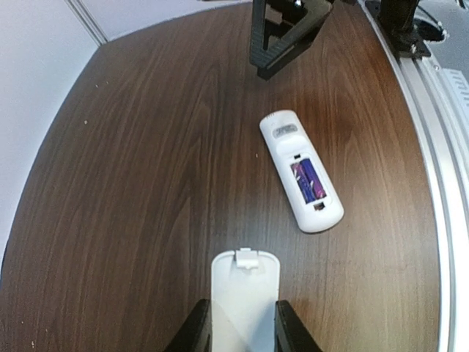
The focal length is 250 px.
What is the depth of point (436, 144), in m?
0.226
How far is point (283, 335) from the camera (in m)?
0.072
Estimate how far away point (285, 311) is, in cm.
8.1
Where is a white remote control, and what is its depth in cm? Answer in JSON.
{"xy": [315, 202], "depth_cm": 21.9}
